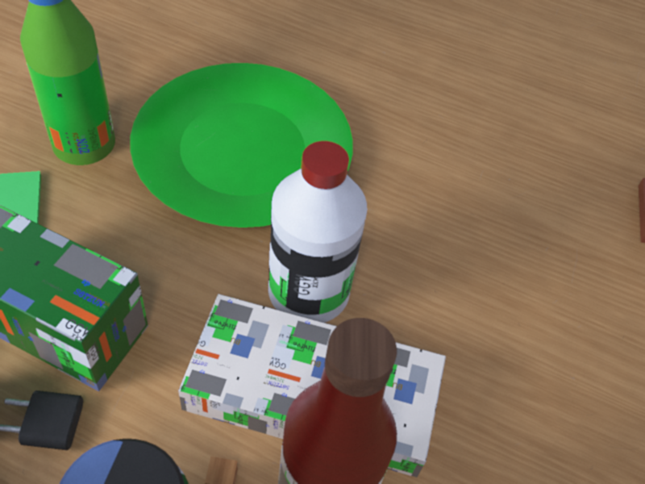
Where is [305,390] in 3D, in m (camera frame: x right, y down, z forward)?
(-0.009, 0.078, 0.408)

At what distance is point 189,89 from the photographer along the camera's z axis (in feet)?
2.371

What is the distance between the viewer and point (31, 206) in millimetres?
638

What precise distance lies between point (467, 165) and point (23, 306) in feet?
1.320

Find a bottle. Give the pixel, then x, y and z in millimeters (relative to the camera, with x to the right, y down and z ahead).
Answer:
[315,235], at (-5, -5, 511)

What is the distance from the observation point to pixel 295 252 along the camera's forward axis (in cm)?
52.9

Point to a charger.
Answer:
(47,419)

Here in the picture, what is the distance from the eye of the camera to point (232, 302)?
0.570 meters

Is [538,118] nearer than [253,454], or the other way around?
[253,454]

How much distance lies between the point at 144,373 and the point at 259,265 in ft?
0.416

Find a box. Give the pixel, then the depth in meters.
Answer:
[66, 301], 0.512 meters

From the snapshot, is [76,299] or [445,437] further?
[445,437]

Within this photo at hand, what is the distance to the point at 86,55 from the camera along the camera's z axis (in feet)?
1.942

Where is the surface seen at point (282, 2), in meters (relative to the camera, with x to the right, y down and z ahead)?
(-0.043, -0.255, 0.827)

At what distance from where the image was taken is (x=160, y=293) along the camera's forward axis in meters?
0.608

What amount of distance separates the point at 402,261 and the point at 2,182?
0.342 meters

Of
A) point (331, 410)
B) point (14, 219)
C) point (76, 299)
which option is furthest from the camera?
point (14, 219)

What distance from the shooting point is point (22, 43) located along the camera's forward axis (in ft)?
1.912

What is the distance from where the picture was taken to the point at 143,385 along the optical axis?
0.562 metres

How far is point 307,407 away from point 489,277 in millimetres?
301
